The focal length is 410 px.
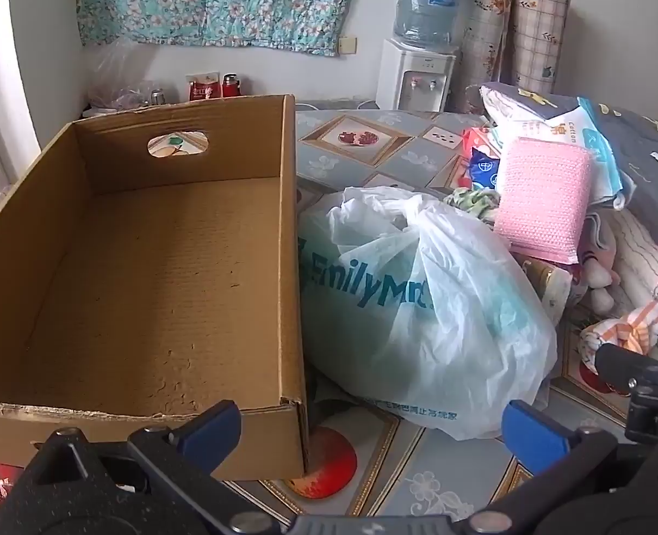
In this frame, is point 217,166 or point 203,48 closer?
point 217,166

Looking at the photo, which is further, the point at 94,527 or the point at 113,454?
the point at 113,454

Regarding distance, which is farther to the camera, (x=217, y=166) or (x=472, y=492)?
(x=217, y=166)

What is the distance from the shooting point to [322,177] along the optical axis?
0.51 metres

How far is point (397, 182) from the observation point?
511mm

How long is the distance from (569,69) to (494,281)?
2.22 m

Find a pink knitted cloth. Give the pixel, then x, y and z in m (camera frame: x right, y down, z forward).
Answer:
(542, 199), at (0.177, -0.061, 0.305)

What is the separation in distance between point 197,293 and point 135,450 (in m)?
0.29

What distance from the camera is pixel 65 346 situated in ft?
1.00

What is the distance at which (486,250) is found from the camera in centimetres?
25.9

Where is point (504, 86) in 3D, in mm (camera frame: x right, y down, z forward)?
(325, -357, 675)

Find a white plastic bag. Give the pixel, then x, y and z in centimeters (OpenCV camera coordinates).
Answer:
[422, 308], at (5.7, 2.5, 24.4)

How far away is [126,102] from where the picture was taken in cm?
162.4

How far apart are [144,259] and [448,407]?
0.32 meters

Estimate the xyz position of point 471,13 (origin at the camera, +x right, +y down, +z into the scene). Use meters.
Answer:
(0.596, -1.165, 1.488)

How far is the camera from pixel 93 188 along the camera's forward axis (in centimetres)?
46.7

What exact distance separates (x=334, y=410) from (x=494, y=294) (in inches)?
5.14

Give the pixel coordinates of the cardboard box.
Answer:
(150, 286)

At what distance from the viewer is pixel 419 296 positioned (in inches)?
9.73

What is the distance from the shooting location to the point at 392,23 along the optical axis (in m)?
1.63
